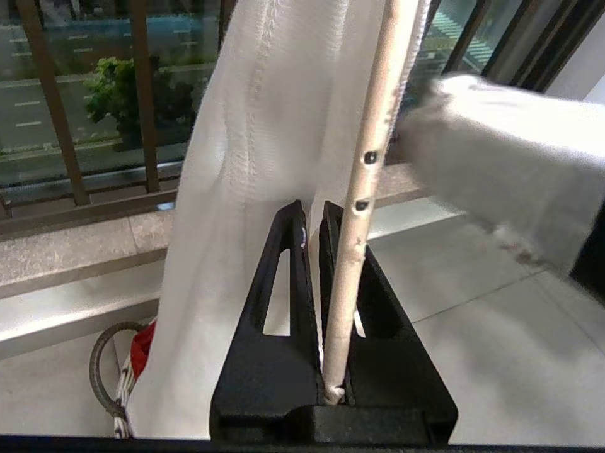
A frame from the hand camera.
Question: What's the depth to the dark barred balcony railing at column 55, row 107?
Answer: About 61.0 centimetres.

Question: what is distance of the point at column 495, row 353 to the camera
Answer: Approximately 115.1 centimetres.

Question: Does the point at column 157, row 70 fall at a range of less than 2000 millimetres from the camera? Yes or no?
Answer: Yes

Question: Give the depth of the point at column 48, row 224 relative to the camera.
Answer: Close to 72.9 centimetres.

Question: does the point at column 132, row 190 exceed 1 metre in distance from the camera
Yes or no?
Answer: No

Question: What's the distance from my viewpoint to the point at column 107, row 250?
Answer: I'd estimate 75.3 centimetres.

